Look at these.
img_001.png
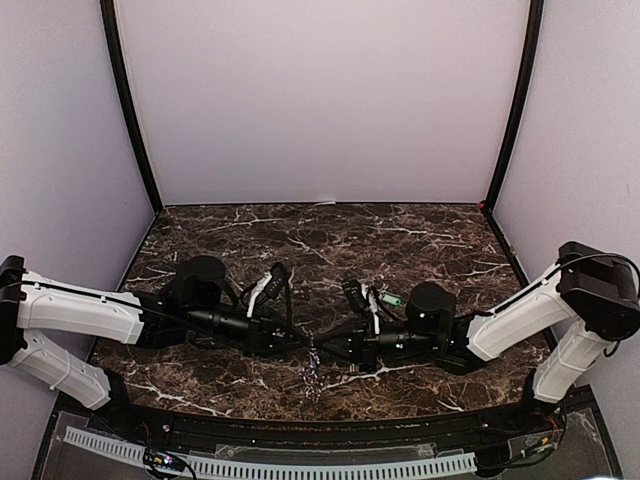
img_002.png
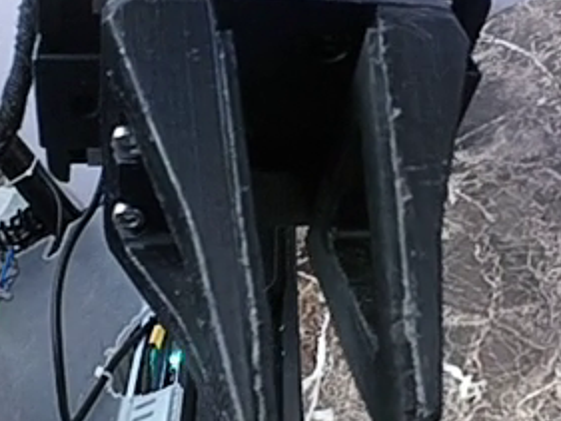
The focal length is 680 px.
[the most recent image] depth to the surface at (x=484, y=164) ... 41.7 centimetres.
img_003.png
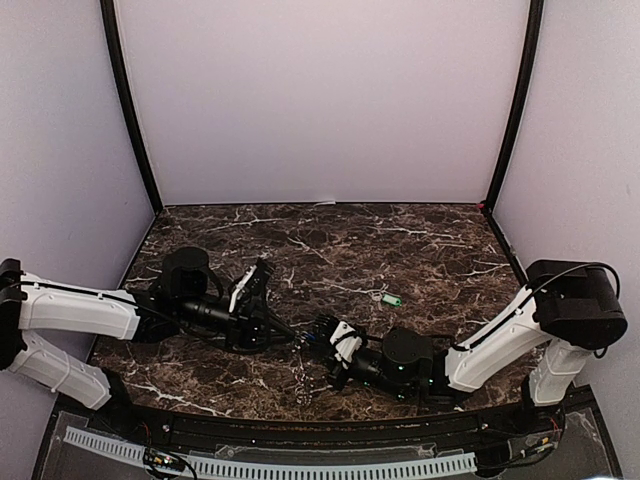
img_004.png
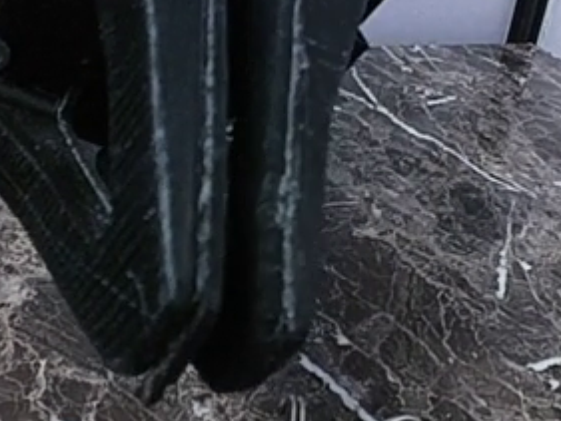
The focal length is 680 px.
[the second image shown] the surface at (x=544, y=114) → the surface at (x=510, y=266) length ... 13.6 centimetres.
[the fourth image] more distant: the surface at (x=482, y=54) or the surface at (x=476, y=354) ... The surface at (x=482, y=54).
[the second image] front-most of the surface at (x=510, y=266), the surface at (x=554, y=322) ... The surface at (x=554, y=322).
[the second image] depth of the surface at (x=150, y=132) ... 11.2 centimetres.
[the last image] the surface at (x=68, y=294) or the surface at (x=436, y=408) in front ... The surface at (x=68, y=294).
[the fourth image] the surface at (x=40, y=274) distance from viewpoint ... 34.0 centimetres.
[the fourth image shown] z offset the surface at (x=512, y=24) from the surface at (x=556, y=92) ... 18.2 centimetres.
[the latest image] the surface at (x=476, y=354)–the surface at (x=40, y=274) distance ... 22.5 centimetres.
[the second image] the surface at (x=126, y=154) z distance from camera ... 14.7 centimetres.
